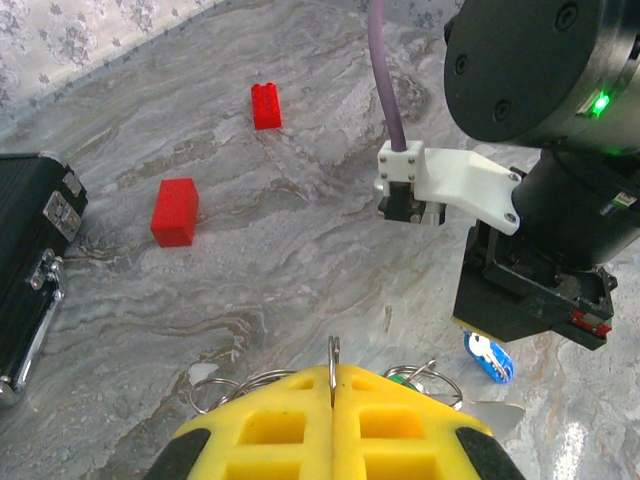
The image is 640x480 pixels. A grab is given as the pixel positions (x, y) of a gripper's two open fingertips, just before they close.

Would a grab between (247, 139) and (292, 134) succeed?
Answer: No

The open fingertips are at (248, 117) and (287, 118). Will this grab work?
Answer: Yes

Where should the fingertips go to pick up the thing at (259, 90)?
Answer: [[245, 112], [287, 108]]

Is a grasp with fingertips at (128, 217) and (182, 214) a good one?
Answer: No

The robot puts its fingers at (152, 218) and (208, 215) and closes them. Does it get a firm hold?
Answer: Yes

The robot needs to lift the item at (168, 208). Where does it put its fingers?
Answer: [[158, 251], [208, 192]]

